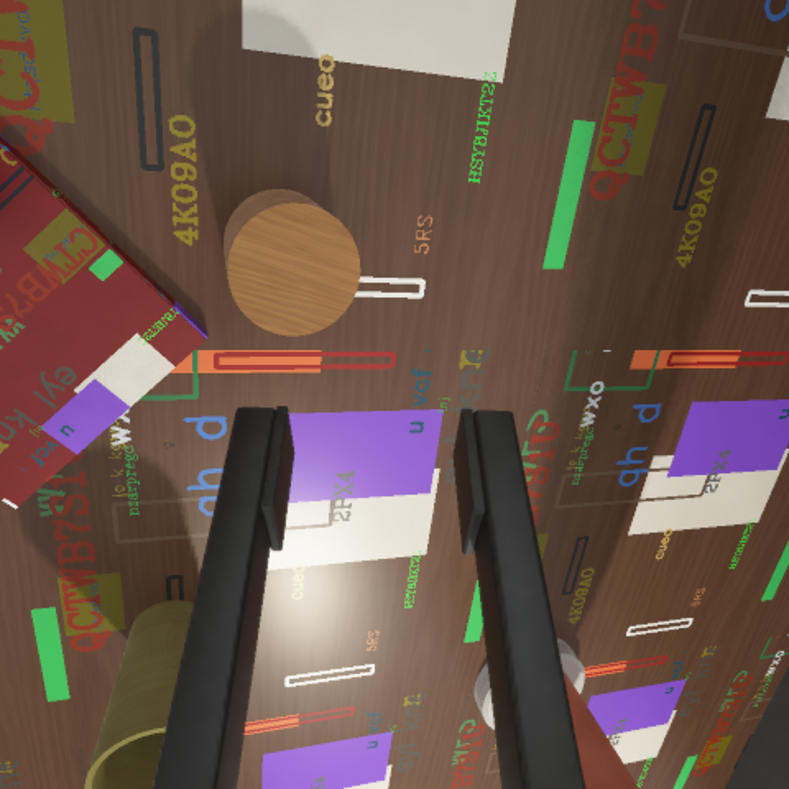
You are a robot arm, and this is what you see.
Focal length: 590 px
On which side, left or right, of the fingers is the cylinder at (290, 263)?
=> left
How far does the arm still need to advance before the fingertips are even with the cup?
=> about 0.9 centimetres
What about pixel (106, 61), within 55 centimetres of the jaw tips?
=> yep
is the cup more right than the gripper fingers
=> nope
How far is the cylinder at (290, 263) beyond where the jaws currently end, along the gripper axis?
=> about 13.0 centimetres
